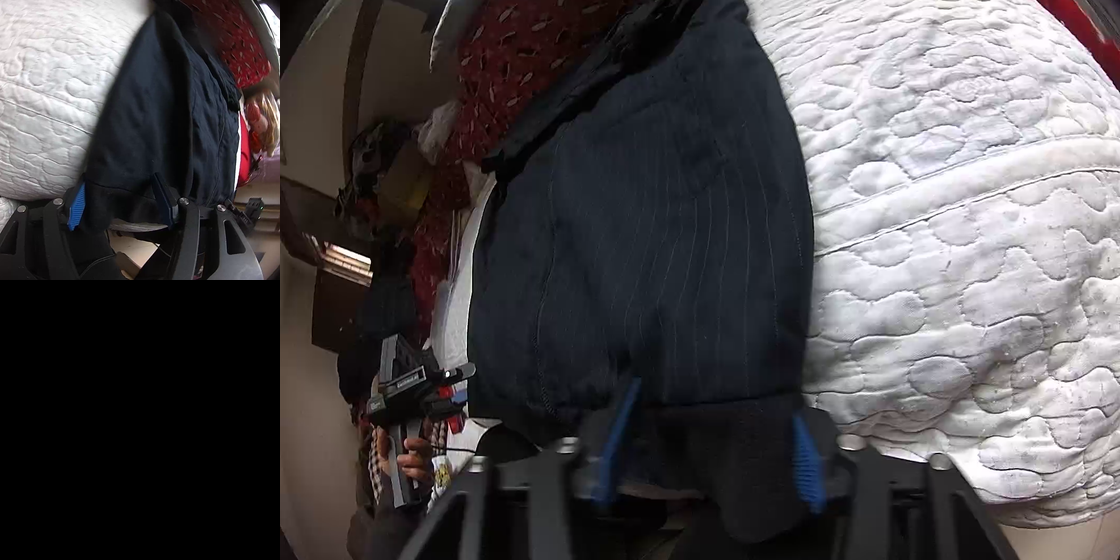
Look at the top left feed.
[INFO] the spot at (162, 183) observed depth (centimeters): 10
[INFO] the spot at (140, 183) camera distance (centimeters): 11
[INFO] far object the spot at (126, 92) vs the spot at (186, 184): spot at (186, 184)
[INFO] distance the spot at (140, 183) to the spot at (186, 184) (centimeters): 5
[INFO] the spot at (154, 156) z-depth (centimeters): 12
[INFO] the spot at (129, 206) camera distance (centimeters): 11
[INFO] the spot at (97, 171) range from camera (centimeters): 10
